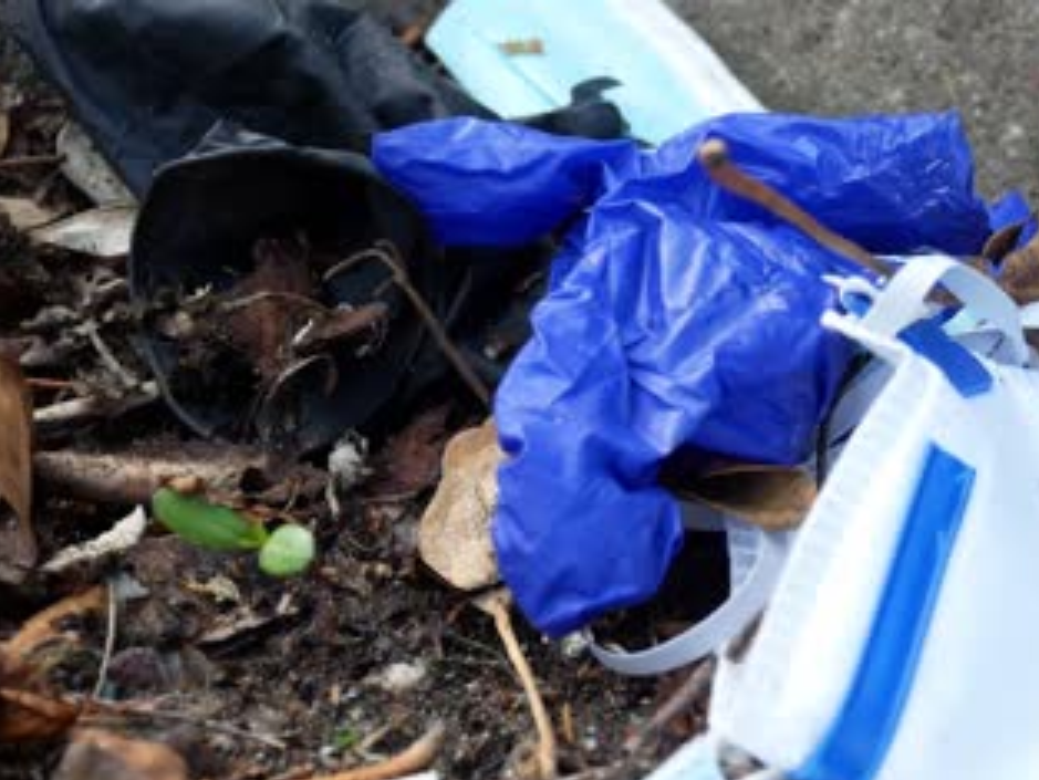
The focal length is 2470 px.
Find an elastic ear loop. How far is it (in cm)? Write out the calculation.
Location: (705, 628)
Opposite edges: (619, 672), (775, 575)
Apparent size = sqrt((775 - 619)^2 + (672 - 575)^2) = 184 px
Actual size: about 4.2 cm
Distance from the camera = focal length * actual size / apparent size = 2470 * 4.2 / 184 = 56.4 cm
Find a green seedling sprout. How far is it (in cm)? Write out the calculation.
Location: (234, 532)
Opposite edges: (154, 502), (313, 559)
Apparent size = sqrt((313 - 154)^2 + (559 - 502)^2) = 169 px
Actual size: about 4.1 cm
Distance from the camera = focal length * actual size / apparent size = 2470 * 4.1 / 169 = 59.9 cm
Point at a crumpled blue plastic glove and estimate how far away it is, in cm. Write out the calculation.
Location: (665, 313)
Opposite edges: (492, 532), (851, 121)
Apparent size = sqrt((851 - 492)^2 + (532 - 121)^2) = 546 px
Actual size: about 13.2 cm
Distance from the camera = focal length * actual size / apparent size = 2470 * 13.2 / 546 = 59.7 cm
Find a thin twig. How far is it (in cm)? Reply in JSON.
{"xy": [343, 778], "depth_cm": 54.7}
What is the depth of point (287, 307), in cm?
64.8
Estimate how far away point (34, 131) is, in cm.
73.8
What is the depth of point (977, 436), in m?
0.549
